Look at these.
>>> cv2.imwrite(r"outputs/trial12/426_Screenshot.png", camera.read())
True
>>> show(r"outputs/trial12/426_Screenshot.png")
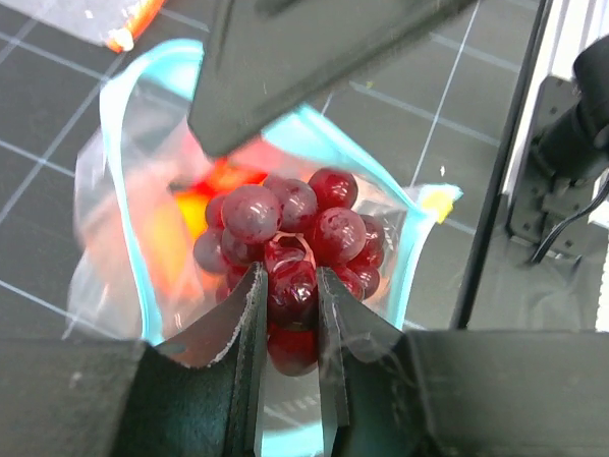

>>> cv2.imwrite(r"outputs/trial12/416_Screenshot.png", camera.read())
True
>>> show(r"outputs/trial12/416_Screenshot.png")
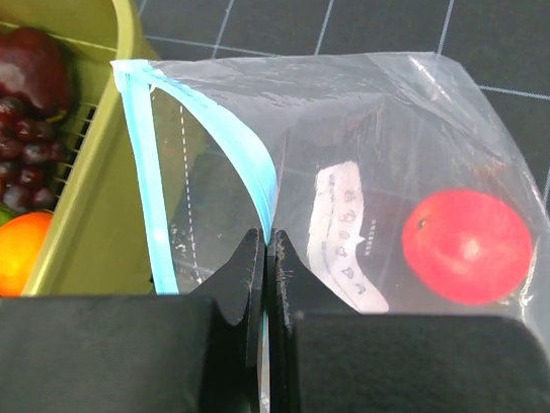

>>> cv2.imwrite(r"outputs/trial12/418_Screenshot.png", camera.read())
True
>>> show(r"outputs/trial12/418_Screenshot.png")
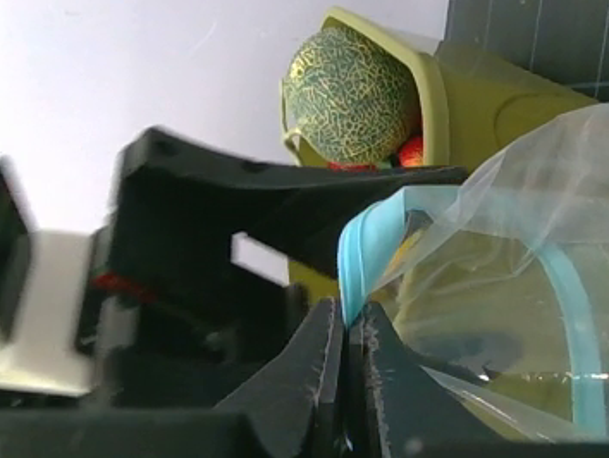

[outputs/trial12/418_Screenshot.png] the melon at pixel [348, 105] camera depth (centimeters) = 53.2
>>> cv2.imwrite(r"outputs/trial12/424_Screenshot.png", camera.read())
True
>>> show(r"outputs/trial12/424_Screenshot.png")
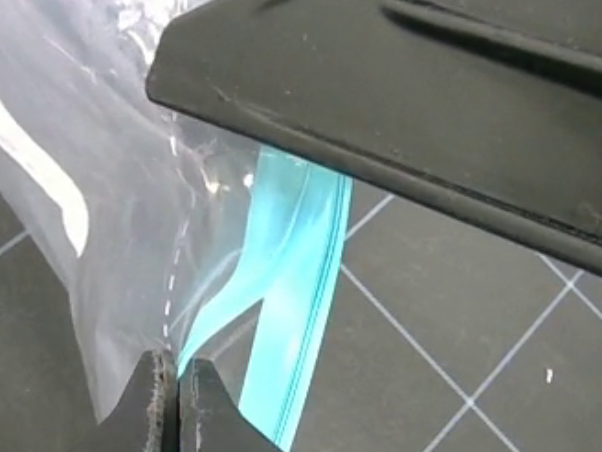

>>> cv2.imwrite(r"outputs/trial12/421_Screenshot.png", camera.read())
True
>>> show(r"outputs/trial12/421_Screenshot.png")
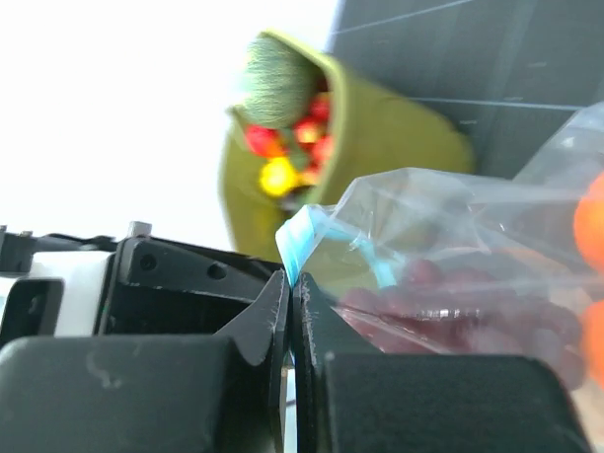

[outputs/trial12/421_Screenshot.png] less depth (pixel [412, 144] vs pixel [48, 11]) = pixel [412, 144]
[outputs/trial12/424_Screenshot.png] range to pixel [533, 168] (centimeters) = 10.2
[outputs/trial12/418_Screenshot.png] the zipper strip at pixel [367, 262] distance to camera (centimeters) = 14.0
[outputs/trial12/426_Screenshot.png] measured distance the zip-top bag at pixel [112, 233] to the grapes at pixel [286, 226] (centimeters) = 26.2
